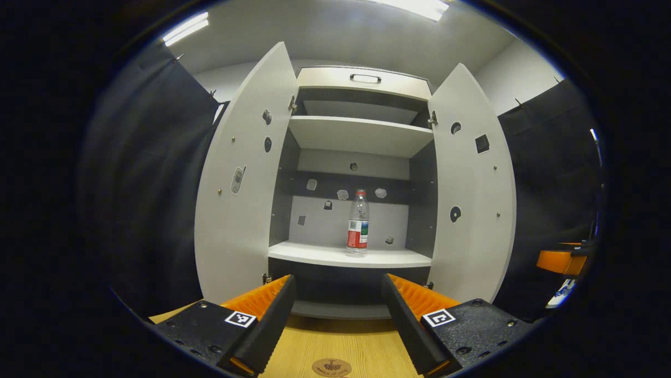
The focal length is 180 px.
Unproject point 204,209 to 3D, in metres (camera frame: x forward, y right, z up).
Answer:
(0.196, -0.183, -0.032)

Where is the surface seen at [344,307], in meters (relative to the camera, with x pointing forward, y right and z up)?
(0.453, 0.028, -0.435)

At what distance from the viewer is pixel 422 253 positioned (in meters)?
0.50

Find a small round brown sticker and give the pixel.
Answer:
(331, 368)

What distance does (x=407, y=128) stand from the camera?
488mm

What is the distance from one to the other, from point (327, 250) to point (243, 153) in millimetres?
426

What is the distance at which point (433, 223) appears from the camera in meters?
0.47

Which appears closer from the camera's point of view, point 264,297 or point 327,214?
point 264,297

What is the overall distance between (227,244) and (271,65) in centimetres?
43.2

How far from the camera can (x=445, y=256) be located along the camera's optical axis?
0.35 meters

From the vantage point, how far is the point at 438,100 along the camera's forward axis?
1.360ft

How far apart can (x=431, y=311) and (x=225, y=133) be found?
330 mm

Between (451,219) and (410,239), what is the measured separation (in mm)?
307

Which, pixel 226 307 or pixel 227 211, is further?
pixel 227 211

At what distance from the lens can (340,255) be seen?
0.51m

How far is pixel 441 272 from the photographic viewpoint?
34.1cm

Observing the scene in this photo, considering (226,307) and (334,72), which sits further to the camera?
(334,72)

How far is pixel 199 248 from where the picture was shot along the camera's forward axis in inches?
7.01
